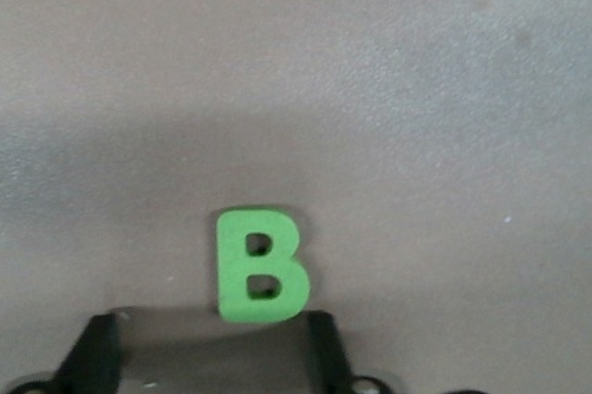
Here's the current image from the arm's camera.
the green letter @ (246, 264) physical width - 1 inch
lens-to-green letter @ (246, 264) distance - 6 inches
